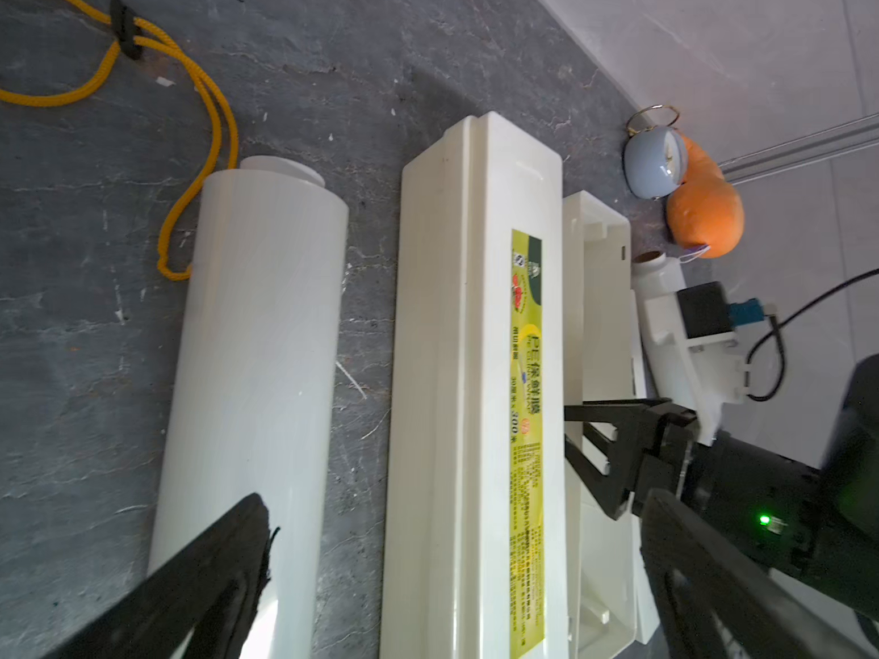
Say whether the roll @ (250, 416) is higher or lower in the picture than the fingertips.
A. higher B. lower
A
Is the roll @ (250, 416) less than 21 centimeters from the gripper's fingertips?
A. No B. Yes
B
